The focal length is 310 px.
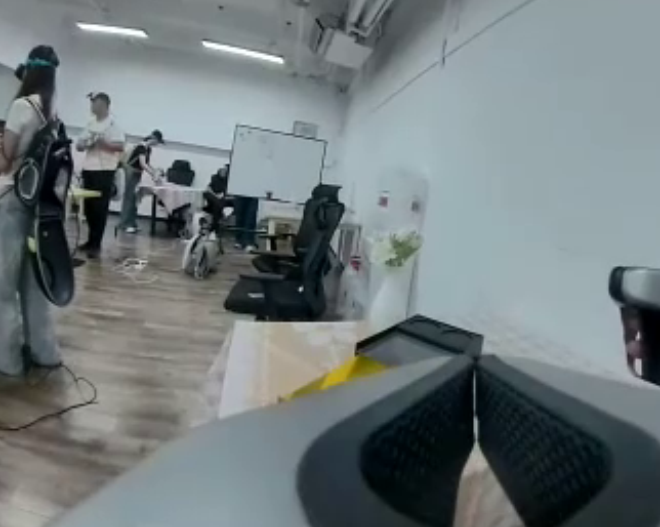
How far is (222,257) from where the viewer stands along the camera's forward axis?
4.453 meters

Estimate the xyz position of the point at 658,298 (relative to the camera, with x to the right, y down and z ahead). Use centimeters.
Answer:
(19.0, 3.2, 11.7)

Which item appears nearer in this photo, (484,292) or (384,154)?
(484,292)

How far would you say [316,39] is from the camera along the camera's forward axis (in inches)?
136.79

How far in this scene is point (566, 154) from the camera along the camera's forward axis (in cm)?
78.4

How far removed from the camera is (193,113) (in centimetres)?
546.5

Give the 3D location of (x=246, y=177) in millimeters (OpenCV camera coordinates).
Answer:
(-1105, -1067, 4135)

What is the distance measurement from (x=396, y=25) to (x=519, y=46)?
2.529 metres

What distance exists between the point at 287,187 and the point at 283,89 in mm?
2491

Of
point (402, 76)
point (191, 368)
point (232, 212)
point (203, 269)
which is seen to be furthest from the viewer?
point (232, 212)

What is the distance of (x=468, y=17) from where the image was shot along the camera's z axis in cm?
140.8

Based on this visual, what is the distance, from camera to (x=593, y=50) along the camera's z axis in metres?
0.610

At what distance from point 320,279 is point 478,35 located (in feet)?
5.791

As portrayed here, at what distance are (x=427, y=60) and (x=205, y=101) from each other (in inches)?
186.82

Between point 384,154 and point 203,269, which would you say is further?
point 203,269

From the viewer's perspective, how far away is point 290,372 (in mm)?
703

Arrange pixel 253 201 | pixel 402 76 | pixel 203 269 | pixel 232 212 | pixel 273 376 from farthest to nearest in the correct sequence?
pixel 232 212 → pixel 253 201 → pixel 203 269 → pixel 402 76 → pixel 273 376

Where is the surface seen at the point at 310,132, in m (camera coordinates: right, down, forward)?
(-0.468, -2.394, 5.684)

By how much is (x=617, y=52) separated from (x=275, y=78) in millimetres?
5873

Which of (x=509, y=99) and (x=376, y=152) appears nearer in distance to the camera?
(x=509, y=99)

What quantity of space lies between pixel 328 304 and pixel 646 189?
9.144 feet

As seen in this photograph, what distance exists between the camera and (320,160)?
13.754 feet

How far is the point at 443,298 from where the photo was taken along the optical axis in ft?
5.419
